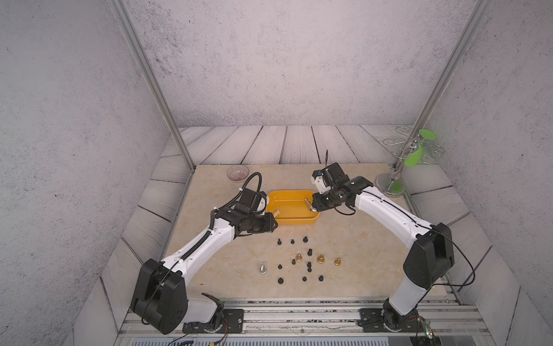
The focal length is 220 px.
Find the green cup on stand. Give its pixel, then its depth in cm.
(411, 160), 101.4 cm
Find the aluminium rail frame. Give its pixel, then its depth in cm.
(441, 321), 75.7 cm
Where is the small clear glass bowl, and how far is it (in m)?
(237, 173), 1.183 m
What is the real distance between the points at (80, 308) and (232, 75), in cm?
90.3
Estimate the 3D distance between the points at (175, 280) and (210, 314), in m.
0.28
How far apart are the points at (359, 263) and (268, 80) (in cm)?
84.4
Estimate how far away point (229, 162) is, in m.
1.27
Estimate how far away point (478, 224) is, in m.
0.76
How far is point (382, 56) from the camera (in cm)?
84.0
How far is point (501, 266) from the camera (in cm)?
68.7
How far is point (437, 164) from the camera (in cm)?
95.9
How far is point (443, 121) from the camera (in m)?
0.92
